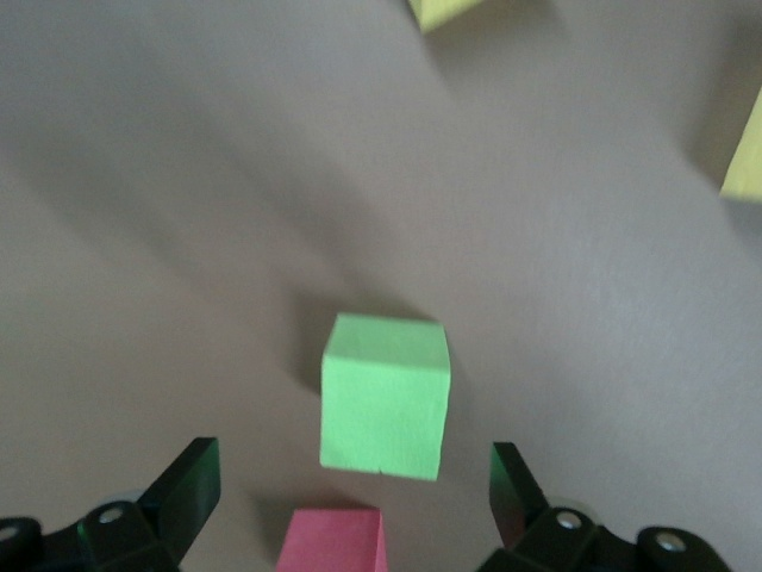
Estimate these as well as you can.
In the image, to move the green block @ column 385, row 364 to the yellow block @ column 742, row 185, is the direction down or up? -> Up.
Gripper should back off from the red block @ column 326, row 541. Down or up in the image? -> Up.
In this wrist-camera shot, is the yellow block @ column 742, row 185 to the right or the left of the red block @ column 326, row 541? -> Right.
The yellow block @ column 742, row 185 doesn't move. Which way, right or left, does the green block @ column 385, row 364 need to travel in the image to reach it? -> Right.
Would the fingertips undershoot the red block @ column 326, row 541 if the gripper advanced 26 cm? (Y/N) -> N.
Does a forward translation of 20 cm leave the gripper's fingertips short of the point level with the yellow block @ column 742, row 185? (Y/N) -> N.
